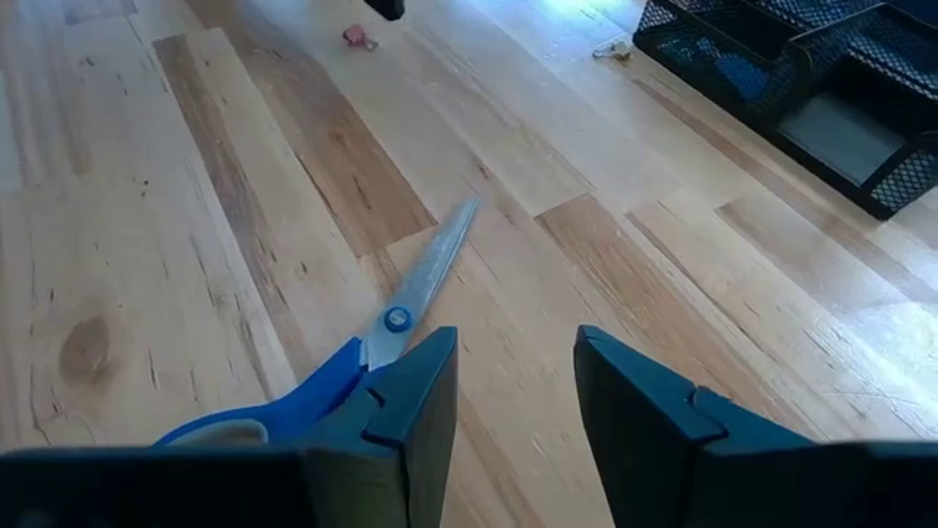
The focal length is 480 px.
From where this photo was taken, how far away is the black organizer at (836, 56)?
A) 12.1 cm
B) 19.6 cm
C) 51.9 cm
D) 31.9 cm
D)
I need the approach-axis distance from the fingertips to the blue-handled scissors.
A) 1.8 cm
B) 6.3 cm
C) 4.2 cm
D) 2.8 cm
C)
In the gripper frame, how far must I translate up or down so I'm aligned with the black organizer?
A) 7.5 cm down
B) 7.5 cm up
B)
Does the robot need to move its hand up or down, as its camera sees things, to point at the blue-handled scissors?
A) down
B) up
A)
